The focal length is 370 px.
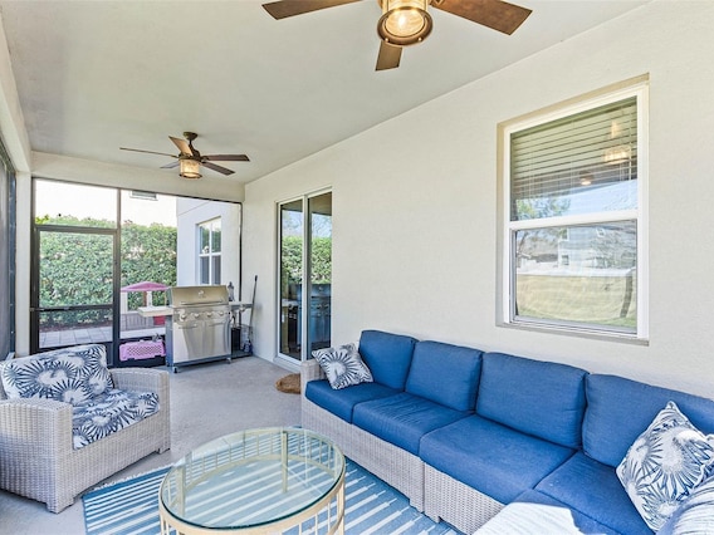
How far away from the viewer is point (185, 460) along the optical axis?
203cm

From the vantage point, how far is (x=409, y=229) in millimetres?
3471

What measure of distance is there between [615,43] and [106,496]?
414 cm

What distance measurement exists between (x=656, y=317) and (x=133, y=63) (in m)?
3.74

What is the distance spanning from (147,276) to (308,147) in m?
3.36

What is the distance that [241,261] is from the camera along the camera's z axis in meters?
6.62

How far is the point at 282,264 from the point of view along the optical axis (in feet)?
18.8

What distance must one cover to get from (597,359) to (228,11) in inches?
118

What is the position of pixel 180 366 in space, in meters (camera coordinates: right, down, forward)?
(-2.53, 1.42, 5.35)

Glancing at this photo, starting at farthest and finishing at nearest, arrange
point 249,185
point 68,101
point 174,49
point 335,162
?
point 249,185, point 335,162, point 68,101, point 174,49

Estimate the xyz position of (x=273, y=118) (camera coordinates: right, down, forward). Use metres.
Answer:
(-0.83, -1.47, 3.68)

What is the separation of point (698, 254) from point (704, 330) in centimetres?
39

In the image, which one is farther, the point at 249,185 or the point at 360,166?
the point at 249,185

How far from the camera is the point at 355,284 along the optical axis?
415 centimetres

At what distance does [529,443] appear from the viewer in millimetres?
2041

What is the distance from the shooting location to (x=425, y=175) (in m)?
3.30

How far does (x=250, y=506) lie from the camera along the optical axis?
5.52ft

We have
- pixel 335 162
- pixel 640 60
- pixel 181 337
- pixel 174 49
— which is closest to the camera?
pixel 640 60

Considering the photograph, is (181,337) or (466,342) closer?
(466,342)

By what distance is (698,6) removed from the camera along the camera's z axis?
1.88 meters

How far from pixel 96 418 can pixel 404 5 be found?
296cm

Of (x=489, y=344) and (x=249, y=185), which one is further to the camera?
(x=249, y=185)

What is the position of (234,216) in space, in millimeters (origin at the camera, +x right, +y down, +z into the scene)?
(-2249, -934, 6841)
